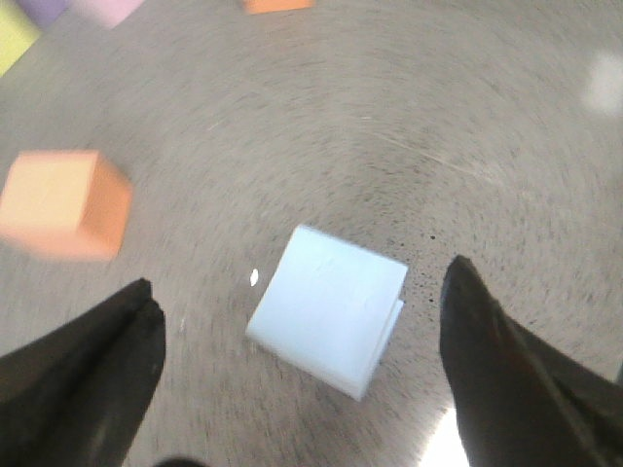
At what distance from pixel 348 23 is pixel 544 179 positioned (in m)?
0.224

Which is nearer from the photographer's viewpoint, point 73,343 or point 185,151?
point 73,343

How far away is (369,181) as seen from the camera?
14.90 inches

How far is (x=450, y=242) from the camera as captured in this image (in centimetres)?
35.1

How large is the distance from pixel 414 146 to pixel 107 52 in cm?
30.9

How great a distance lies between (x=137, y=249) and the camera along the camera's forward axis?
1.223 ft

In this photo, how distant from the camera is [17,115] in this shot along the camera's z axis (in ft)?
1.456

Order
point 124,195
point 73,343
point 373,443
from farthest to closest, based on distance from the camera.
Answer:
point 124,195 → point 373,443 → point 73,343

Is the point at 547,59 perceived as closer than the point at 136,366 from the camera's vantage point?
No

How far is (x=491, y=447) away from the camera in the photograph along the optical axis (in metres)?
0.086

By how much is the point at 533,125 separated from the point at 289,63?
0.706ft

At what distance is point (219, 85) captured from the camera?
0.435 meters

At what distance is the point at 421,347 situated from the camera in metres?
0.322

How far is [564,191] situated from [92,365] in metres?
0.360

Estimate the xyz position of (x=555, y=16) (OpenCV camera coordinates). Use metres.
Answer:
(0.216, -0.174, 0.427)

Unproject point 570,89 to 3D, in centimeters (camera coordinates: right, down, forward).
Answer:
(21.2, -10.1, 39.5)

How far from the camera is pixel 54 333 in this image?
8.1 cm

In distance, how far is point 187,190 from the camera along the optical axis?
15.41 inches

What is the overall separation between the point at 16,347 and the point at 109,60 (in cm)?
26.9

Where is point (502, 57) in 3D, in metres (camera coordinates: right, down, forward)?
(0.164, -0.133, 0.415)

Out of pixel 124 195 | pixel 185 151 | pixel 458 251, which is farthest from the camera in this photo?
pixel 185 151

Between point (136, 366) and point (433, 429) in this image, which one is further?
point (433, 429)

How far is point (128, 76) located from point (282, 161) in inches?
7.07
